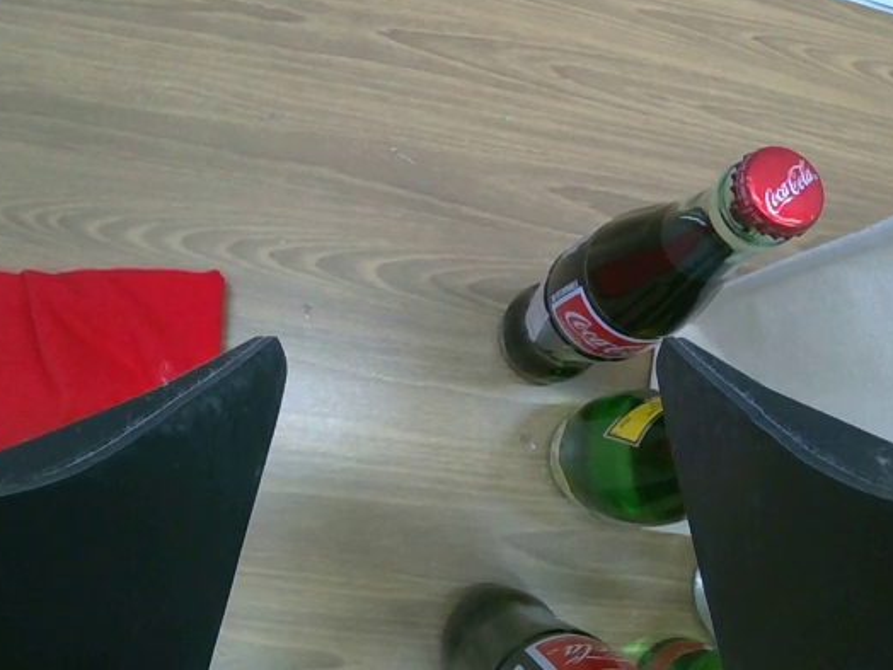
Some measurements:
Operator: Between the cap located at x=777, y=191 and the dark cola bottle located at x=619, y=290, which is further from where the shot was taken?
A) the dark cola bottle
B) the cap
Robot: A
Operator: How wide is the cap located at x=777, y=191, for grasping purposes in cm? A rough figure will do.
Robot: 3 centimeters
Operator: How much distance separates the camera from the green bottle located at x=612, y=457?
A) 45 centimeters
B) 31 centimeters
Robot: B
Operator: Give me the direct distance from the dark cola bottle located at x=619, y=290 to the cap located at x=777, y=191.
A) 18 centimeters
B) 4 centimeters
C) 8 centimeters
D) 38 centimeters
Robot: C
